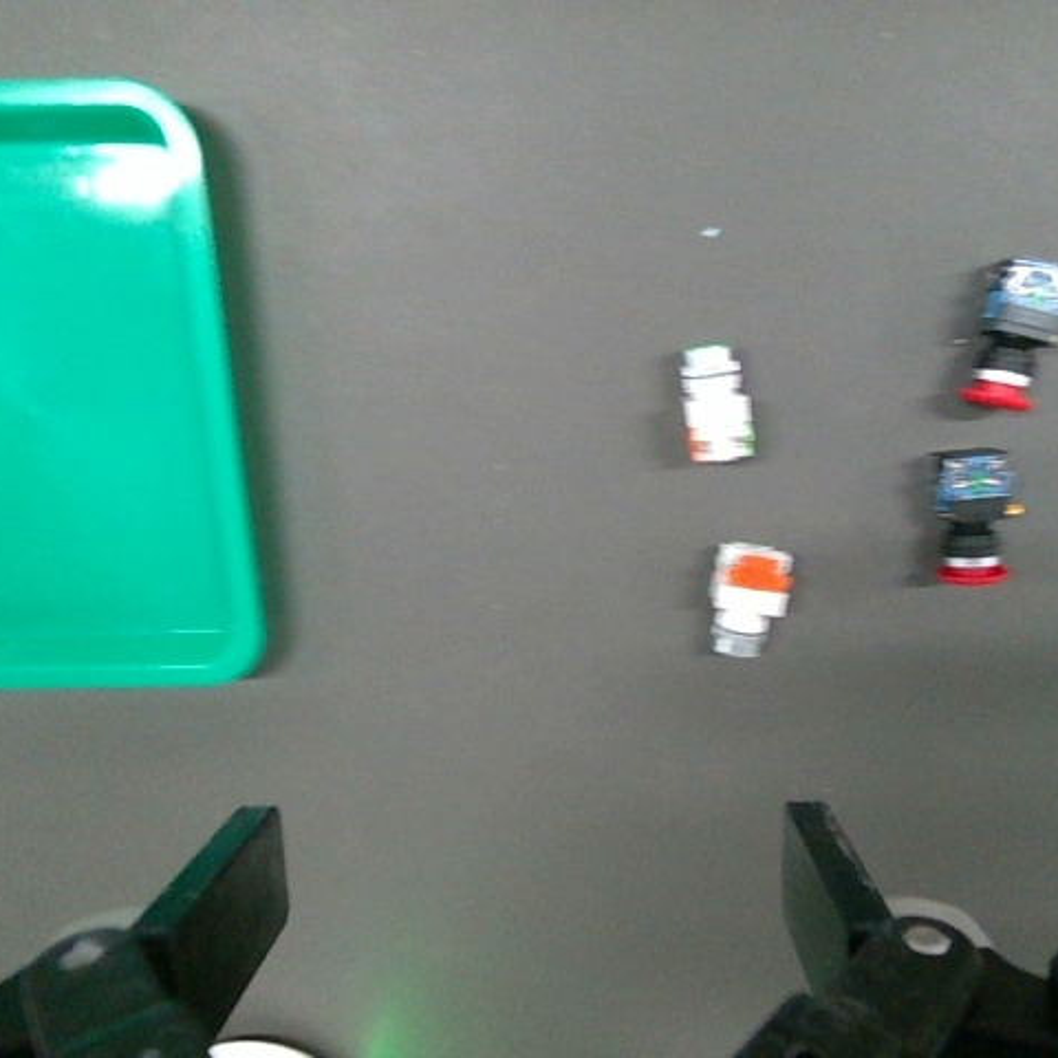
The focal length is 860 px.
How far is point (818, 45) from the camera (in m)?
0.440
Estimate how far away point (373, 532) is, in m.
0.513
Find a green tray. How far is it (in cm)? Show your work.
Location: (78, 655)
Edges: (72, 80), (72, 688)
Size in pixels = 688 - 80 = 608 px
Physical size ≈ 33.7 cm
Depth = focal length × physical size / size in pixels = 860 × 33.7 / 608 = 47.7 cm
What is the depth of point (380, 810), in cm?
56.4
